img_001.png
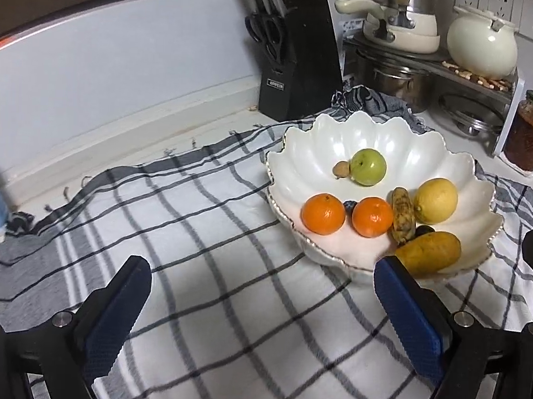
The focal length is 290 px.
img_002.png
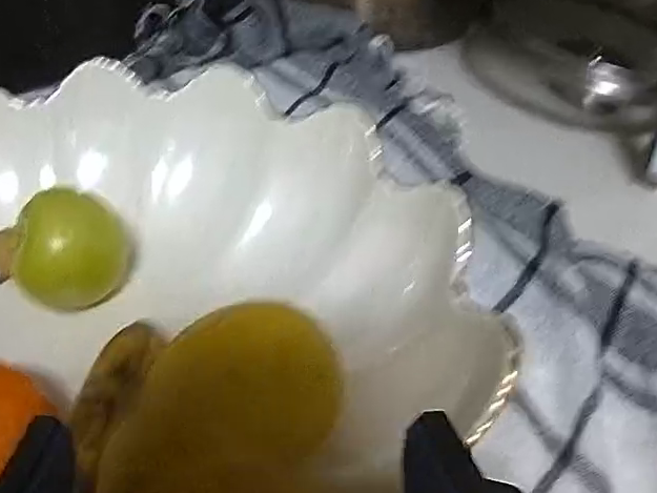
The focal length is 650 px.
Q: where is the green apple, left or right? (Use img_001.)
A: right
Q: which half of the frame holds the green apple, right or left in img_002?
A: left
